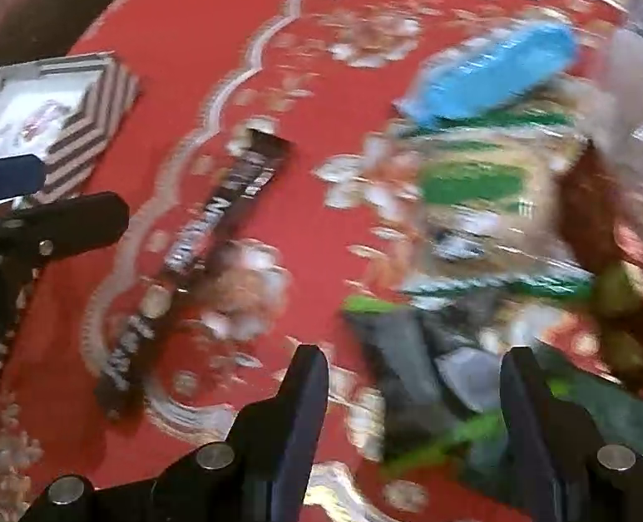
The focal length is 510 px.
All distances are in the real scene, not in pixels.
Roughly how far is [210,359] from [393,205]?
0.099 metres

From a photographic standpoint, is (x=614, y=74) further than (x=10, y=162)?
No

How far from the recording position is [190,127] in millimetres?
276

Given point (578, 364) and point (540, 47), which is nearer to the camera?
point (578, 364)

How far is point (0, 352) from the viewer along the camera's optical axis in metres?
0.261

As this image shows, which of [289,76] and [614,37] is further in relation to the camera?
[289,76]

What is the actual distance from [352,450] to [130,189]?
0.626 feet

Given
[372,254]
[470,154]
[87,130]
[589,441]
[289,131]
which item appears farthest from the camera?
[87,130]

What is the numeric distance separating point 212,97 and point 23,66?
0.220 metres

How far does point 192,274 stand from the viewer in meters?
0.217

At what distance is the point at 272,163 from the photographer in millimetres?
224

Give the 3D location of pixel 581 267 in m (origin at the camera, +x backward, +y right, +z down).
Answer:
(-0.151, 0.083, 0.003)

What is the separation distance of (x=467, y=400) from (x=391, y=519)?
5.3 centimetres

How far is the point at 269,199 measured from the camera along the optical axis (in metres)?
0.230

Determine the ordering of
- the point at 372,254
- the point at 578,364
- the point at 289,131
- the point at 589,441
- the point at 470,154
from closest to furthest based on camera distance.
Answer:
the point at 589,441
the point at 578,364
the point at 470,154
the point at 372,254
the point at 289,131

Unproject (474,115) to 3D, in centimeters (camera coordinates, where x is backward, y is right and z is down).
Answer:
(-18.8, 5.9, -5.7)

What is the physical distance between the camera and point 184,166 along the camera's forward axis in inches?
10.37

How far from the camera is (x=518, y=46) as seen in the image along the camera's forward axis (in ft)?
0.579

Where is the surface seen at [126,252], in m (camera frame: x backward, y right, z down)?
(-0.255, -0.103, -0.004)

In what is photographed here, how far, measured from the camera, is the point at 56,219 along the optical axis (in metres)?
0.149

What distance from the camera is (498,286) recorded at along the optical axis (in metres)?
0.161

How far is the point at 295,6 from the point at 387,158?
0.476 feet

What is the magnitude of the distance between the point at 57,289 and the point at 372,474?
0.206 m
